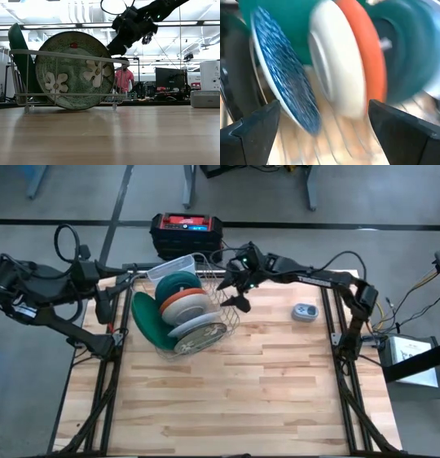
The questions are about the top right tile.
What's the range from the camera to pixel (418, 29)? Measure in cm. 21.3 cm
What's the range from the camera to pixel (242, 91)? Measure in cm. 15.9 cm
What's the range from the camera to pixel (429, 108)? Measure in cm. 32.5 cm
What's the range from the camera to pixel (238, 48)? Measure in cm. 17.1 cm
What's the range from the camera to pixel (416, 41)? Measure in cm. 21.3 cm
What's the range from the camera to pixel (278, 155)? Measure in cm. 26.6 cm
